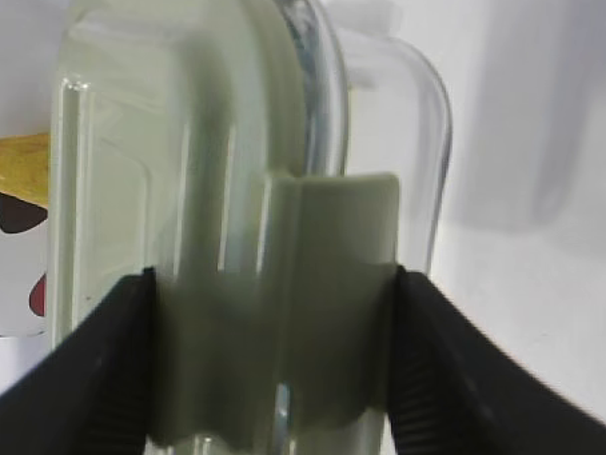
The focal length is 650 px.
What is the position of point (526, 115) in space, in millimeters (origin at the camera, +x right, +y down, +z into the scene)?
(75, -38, 221)

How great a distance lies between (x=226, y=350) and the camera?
110mm

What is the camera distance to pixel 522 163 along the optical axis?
0.734 ft

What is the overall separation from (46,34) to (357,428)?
0.321 meters

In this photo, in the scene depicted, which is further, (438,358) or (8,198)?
(8,198)

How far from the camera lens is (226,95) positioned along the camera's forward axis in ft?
0.354

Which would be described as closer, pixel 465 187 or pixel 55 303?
pixel 55 303

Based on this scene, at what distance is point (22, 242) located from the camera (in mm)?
411

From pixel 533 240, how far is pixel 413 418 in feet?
0.456

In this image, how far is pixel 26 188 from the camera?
0.332m

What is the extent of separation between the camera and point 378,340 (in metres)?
0.115

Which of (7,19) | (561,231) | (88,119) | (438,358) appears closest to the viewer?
(438,358)

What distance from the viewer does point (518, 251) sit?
0.228 meters

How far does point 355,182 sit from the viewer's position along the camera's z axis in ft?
0.350

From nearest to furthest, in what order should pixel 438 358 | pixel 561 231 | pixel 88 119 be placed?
pixel 438 358 → pixel 88 119 → pixel 561 231

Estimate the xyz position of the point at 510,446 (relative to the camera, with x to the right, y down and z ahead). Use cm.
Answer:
(2.1, 2.2, 7.0)

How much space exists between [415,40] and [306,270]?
0.169 m

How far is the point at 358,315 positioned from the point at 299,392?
16 millimetres

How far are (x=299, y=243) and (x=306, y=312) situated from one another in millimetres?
12

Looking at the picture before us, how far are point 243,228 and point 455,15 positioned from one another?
0.542ft

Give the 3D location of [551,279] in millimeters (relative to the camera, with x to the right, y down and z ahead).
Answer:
(81, 17, 221)

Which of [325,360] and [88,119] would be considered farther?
[88,119]

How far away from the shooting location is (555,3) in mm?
211
